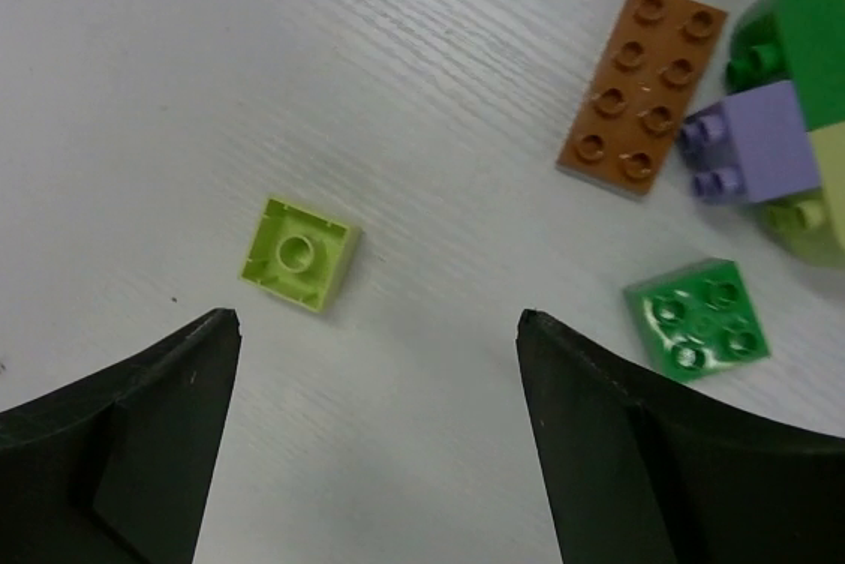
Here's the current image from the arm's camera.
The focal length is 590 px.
If a box is put right beside the green block at (298, 258) on its left-hand side in the picture, is it horizontally closer to the green brick at (794, 33) than the green block at (298, 258) is? Format: JSON

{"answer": "no"}

If things can only be pushed rightward in the camera's view, which of the green brick at (794, 33) or the green block at (298, 258) should be pushed to widen the gap between them? Format: JSON

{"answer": "the green brick"}

If objects were handed over in order from the top of the image to the bottom, which of the green block at (298, 258) or the green brick at (794, 33) would be handed over first? Format: JSON

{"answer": "the green brick"}

